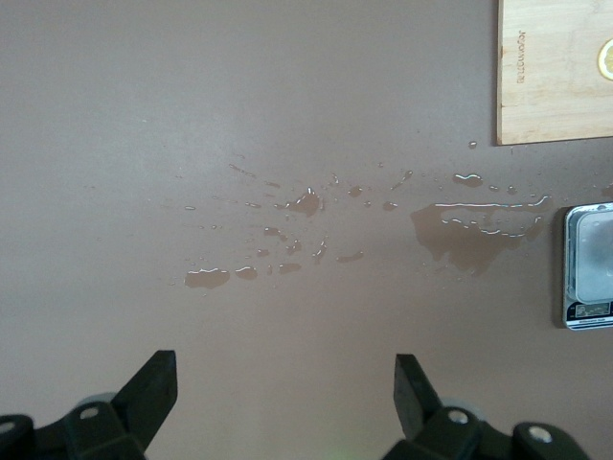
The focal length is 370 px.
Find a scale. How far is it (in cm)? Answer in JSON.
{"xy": [588, 224], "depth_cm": 54.5}
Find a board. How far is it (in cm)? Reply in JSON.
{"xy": [554, 42], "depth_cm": 52.0}
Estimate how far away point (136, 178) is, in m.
0.566
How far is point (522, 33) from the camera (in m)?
0.519
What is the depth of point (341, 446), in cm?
66.0
